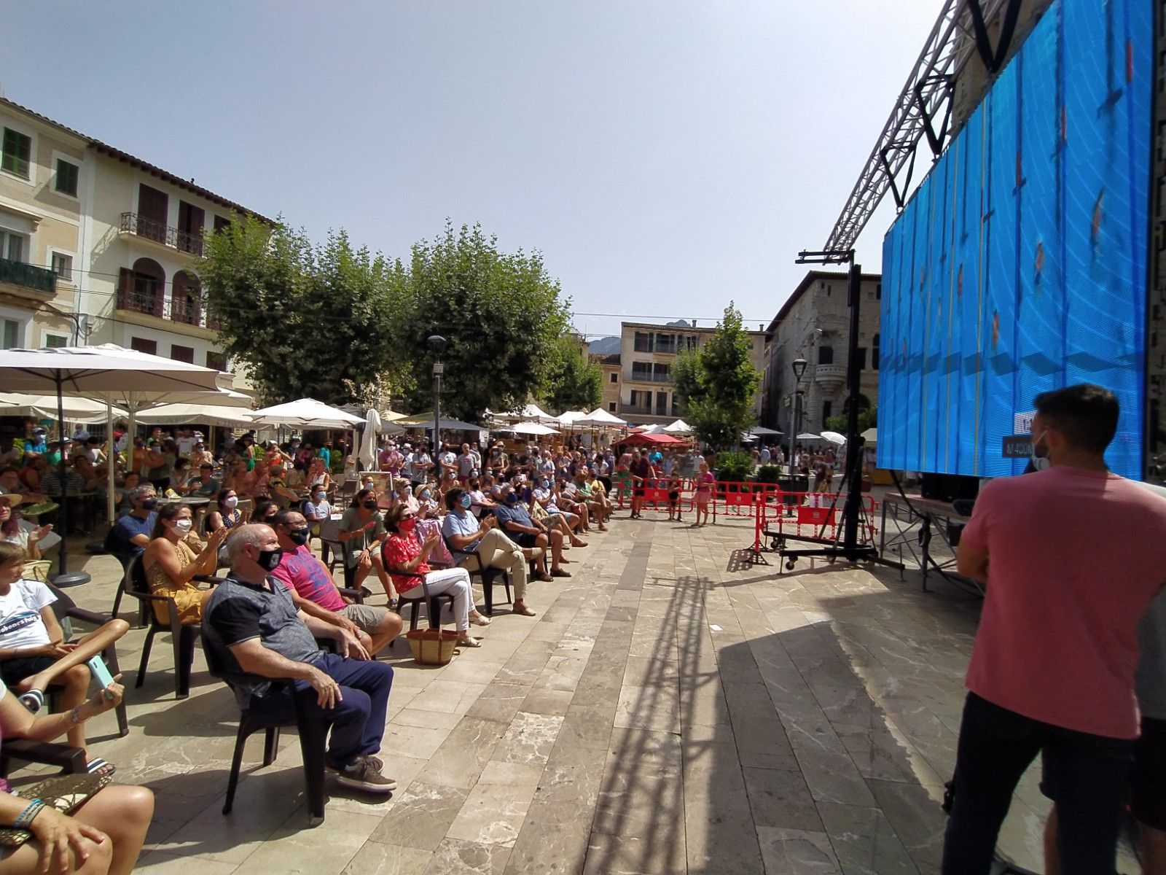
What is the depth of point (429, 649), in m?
4.945
